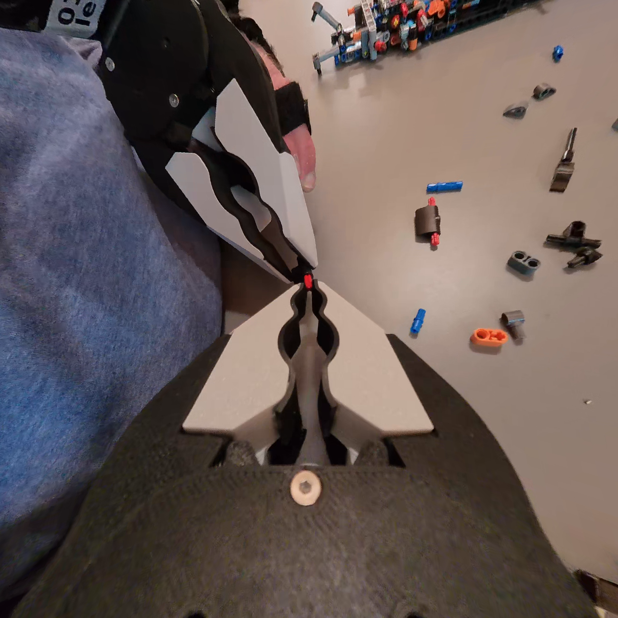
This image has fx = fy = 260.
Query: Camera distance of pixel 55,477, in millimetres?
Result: Estimated at 111 millimetres.
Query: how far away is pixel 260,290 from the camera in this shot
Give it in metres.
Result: Roughly 0.204 metres.
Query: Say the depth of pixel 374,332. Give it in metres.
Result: Around 0.095 metres.
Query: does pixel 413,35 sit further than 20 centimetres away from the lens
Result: yes
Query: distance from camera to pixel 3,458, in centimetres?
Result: Looks like 10.1 centimetres.
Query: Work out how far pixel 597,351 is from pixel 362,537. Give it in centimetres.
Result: That's roughly 16.3 centimetres.
